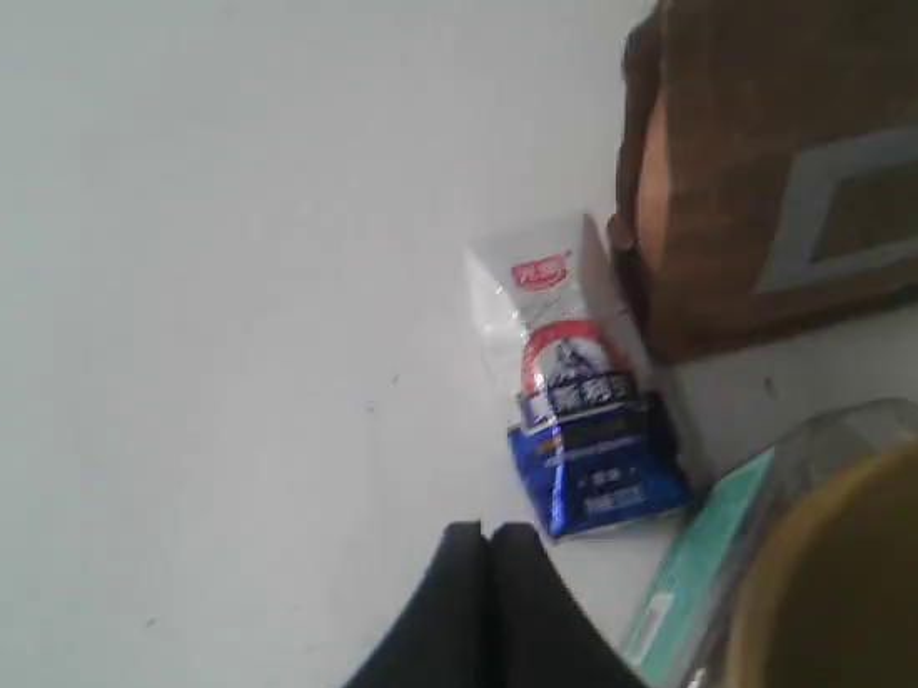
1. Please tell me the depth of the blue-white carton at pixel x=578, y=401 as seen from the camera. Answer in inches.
9.8
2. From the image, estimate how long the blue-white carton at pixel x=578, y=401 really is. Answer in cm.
10.1
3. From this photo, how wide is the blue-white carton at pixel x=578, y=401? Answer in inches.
1.9
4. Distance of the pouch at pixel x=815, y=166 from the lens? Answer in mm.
202
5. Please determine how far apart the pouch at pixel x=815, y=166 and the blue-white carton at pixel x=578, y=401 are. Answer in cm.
9.2
